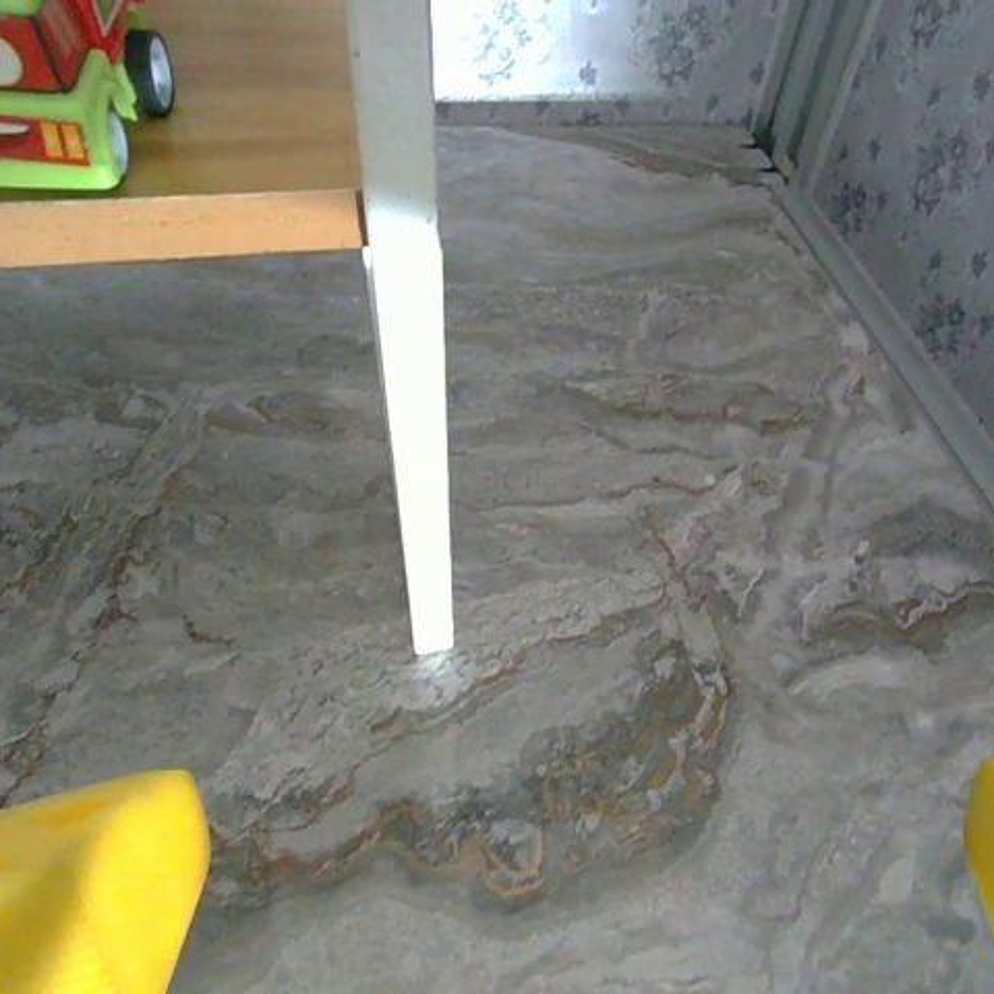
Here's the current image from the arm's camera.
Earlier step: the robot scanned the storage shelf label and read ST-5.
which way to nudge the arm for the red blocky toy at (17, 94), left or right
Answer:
My answer: left.
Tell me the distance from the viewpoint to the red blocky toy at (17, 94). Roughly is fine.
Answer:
Somewhere near 11 cm.
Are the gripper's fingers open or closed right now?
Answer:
Wide open
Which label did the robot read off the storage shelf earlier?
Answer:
ST-5
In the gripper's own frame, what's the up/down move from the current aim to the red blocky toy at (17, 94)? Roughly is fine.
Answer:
Approximately 8 cm up.
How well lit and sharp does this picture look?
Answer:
It is fairly clear but a little soft and grainy, with some bright, washed-out patches.
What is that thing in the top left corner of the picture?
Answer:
It is a red and green toy vehicle with black wheels, only partly in view.
